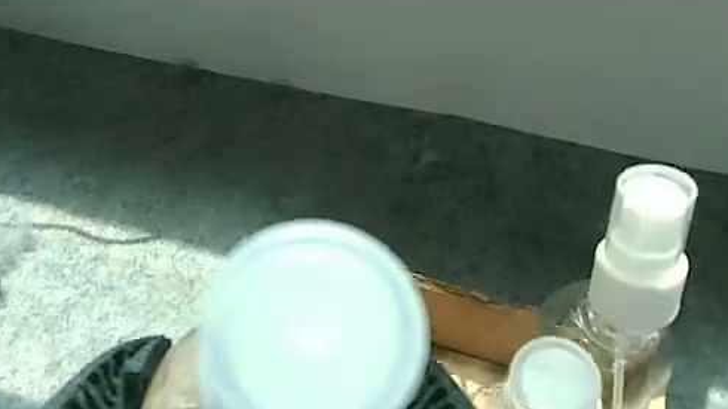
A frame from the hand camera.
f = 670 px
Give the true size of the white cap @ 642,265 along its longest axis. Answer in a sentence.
Measured along its longest side, the white cap @ 642,265 is about 1.8 in.

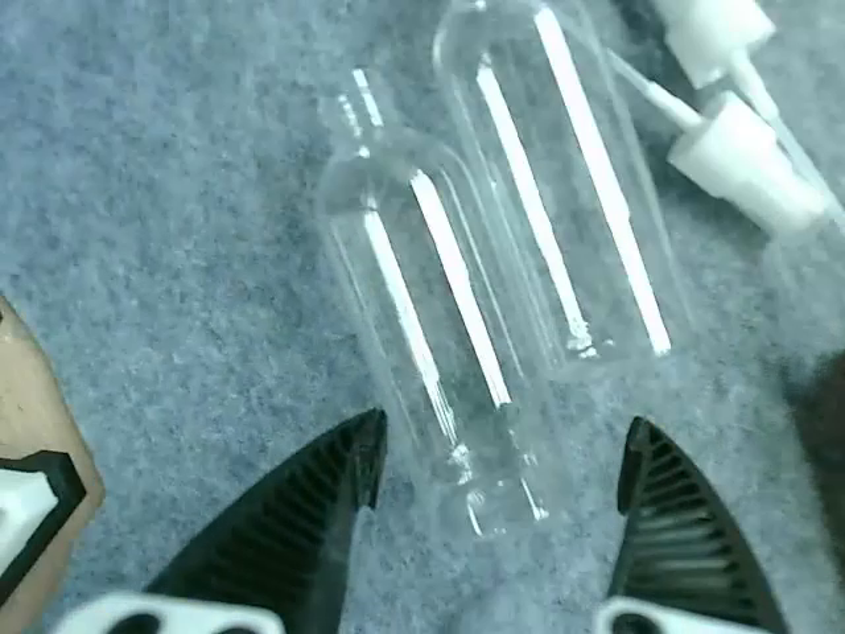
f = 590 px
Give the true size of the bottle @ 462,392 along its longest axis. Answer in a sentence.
Measured along its longest side, the bottle @ 462,392 is about 5.5 in.

